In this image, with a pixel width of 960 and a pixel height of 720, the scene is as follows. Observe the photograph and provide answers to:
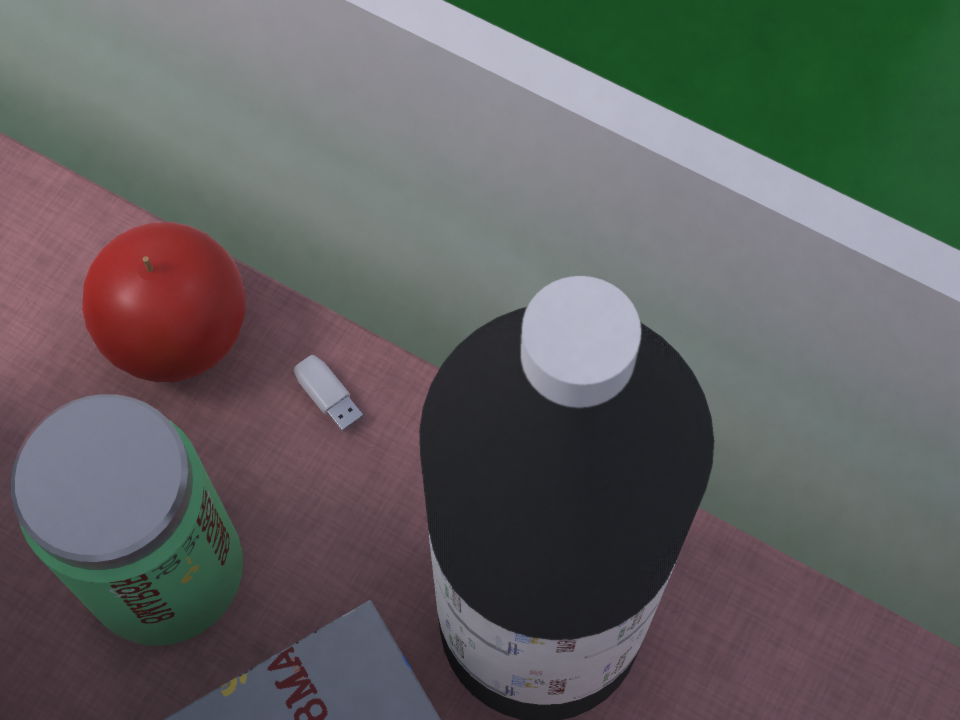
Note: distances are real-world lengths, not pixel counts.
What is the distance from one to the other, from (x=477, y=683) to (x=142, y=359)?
7.89 inches

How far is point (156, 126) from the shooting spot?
0.883 m

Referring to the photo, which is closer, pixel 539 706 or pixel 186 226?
pixel 539 706

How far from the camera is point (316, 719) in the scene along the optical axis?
0.601 m

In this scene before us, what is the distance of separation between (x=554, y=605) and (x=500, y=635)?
0.200 ft

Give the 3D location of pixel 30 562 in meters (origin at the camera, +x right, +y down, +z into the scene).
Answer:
(-0.198, 0.089, 0.695)

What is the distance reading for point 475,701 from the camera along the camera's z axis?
0.671 m

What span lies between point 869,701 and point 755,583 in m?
0.068

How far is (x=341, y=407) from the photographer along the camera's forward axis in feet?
2.350

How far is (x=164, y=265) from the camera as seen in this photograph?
0.678 m

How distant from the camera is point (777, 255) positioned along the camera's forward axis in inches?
25.22

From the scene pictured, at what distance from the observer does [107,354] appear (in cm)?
69.2

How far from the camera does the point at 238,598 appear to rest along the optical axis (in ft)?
2.260

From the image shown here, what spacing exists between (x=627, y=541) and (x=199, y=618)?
0.889ft

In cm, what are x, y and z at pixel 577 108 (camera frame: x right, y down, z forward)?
(3.9, -10.1, 63.1)

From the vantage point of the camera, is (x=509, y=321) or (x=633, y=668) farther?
(x=633, y=668)

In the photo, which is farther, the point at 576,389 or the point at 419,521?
the point at 419,521
